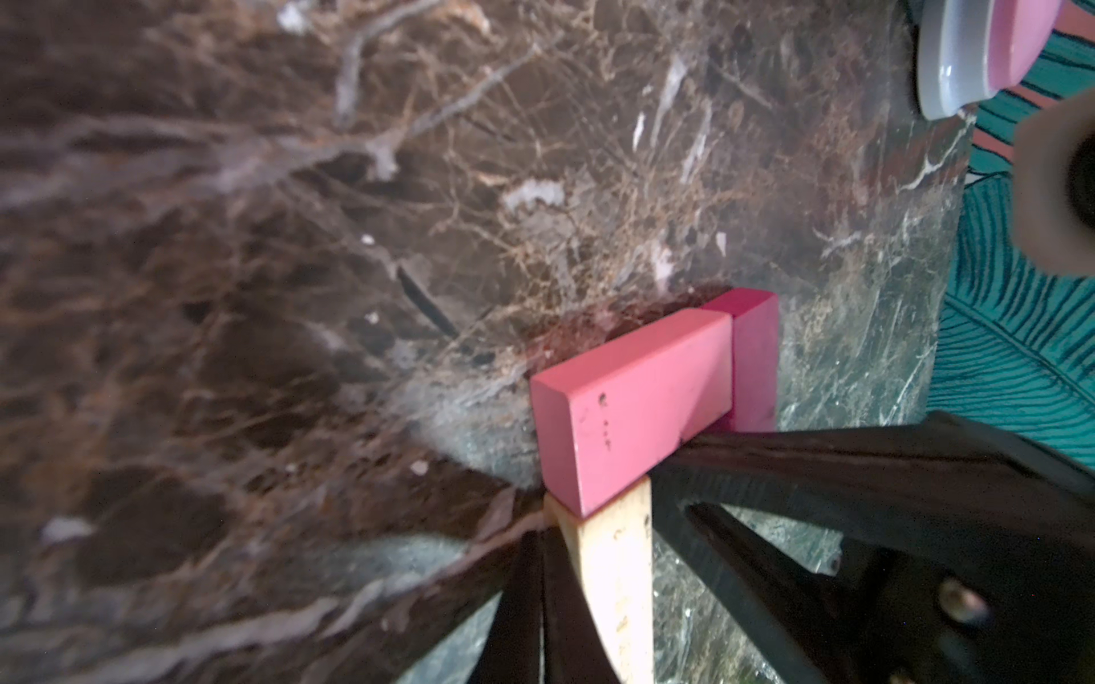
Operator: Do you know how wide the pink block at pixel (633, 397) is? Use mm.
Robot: around 31 millimetres
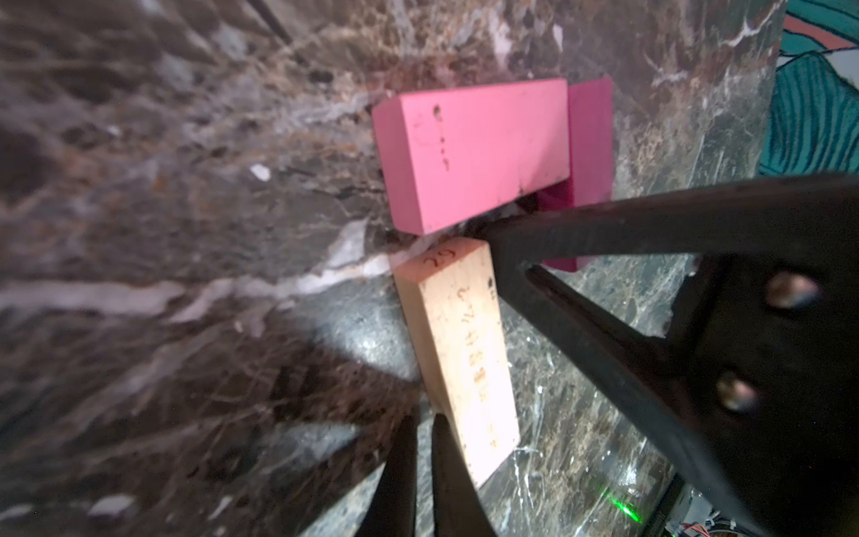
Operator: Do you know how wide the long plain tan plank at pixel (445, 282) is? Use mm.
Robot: around 27 millimetres
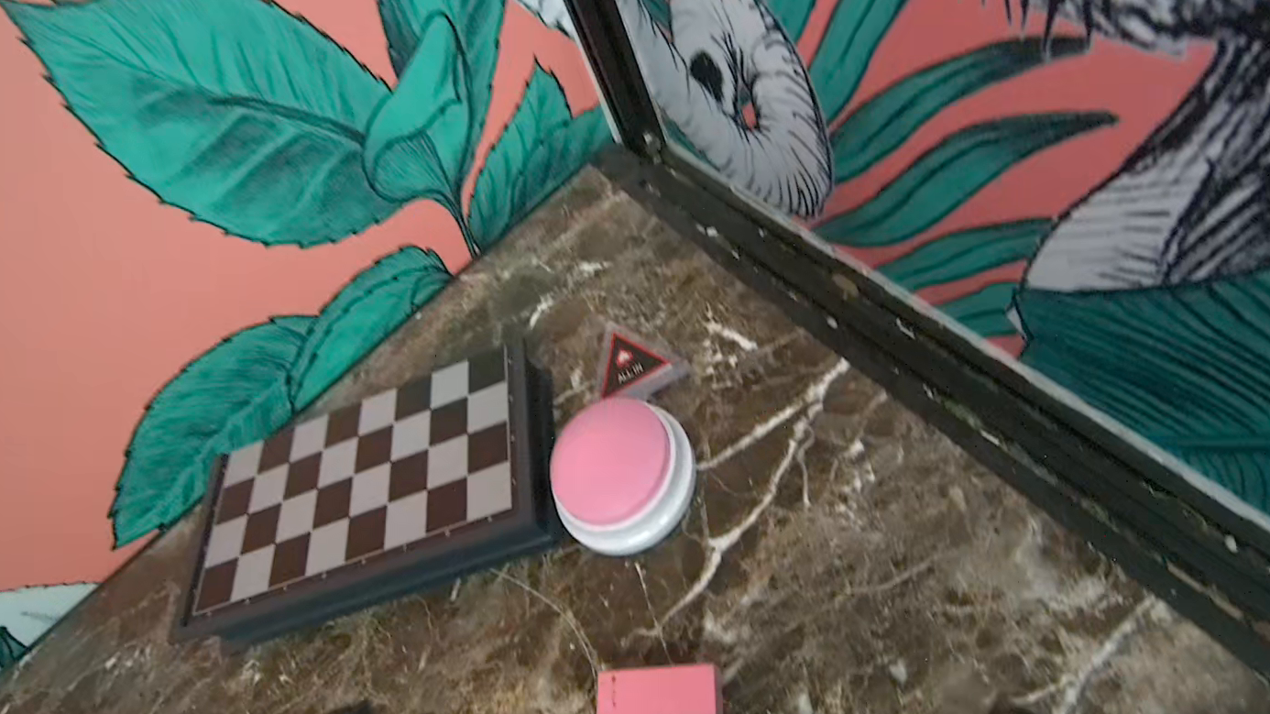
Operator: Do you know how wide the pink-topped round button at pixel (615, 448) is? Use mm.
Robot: around 69 millimetres
